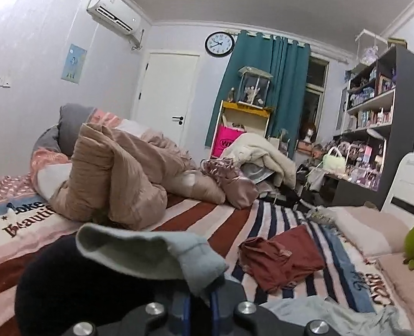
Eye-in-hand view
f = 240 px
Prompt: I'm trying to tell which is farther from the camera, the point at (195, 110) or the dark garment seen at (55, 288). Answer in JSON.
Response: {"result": "point at (195, 110)"}

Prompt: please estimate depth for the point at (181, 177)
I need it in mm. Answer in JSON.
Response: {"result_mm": 1044}

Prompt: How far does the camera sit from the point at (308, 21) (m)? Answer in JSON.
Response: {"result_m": 2.31}

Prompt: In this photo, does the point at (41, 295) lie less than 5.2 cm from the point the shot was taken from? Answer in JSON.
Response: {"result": false}

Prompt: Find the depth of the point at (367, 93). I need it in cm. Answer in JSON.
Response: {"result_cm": 182}

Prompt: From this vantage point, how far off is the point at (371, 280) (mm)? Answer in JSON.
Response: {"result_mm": 590}

